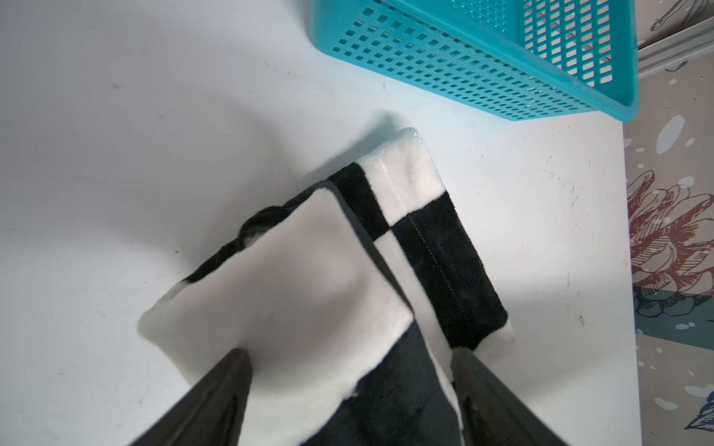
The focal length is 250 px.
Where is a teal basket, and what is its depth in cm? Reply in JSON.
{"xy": [526, 59], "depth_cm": 17.0}
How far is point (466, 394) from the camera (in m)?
0.085
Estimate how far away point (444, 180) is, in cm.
27.2
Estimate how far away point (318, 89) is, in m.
0.215
